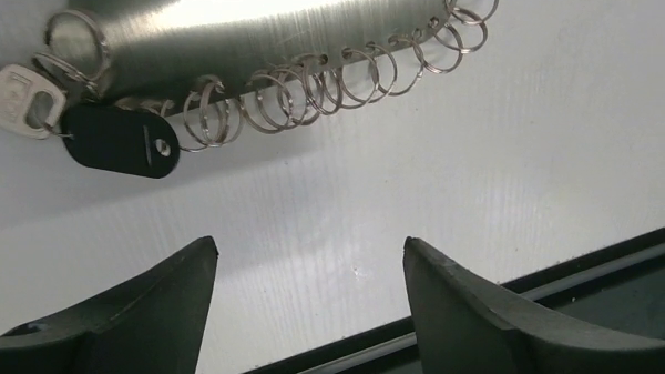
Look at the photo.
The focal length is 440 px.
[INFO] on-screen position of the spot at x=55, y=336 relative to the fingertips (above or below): Below.
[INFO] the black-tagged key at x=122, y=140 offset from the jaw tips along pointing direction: 26 millimetres.
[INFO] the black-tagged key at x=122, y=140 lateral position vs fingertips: Left by 63 millimetres.
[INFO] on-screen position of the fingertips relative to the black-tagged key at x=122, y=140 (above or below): Below.
